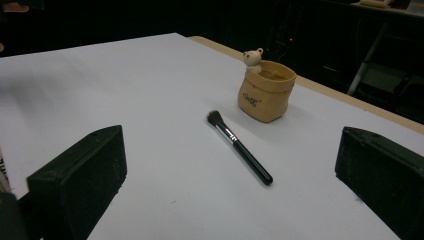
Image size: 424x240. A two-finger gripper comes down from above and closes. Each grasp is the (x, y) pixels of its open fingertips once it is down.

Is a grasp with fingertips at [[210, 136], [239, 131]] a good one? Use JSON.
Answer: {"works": true}

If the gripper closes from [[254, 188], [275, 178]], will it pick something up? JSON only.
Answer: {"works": false, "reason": "off_balance"}

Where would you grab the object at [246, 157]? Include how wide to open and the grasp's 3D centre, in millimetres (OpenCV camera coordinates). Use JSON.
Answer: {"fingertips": [[225, 148], [245, 143]], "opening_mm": 32, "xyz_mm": [33, 37, 302]}

